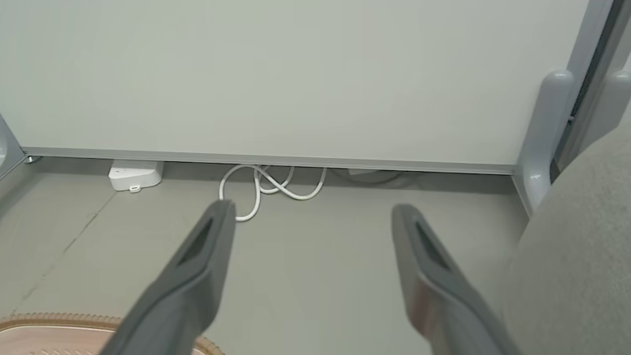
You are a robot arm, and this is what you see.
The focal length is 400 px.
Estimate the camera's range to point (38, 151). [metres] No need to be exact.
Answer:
0.79 m
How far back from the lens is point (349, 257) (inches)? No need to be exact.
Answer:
25 in
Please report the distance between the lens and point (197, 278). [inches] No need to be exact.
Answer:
3 in
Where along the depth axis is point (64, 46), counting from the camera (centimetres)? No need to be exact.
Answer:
63 cm
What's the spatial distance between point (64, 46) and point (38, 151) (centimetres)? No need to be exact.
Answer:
27 cm
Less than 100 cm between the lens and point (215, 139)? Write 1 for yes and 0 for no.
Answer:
1
